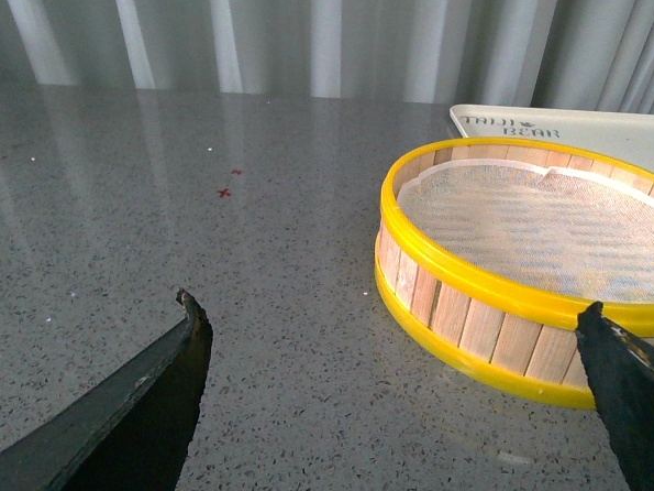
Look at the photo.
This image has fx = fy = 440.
With depth held fixed, what translation aligns the gripper with the steamer basket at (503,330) (centimeters)? Return JSON. Count left and down as positive. Answer: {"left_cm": -6.7, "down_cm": 8.1}
How far past the fingertips, in the pointing direction, is the steamer basket (centimeters)? Return JSON. Answer: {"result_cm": 8.6}
